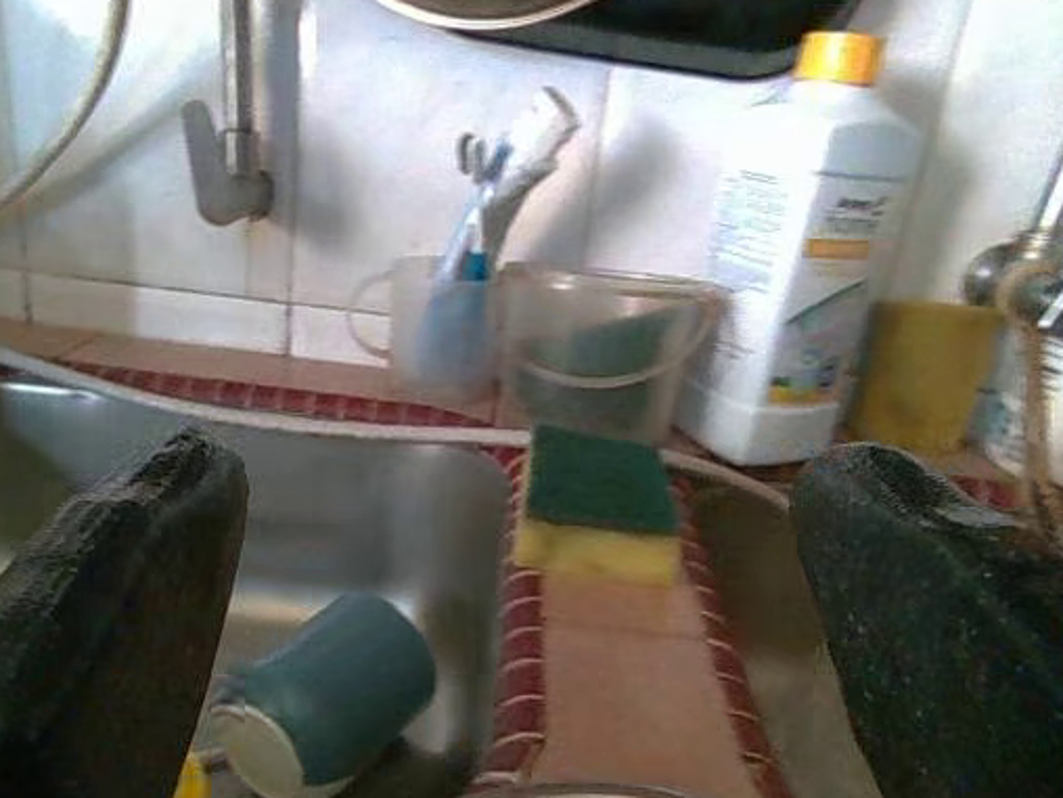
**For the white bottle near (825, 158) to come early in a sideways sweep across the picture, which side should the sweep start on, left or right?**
Right.

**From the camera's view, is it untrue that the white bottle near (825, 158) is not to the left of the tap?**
Yes.

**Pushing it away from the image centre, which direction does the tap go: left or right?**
Right.

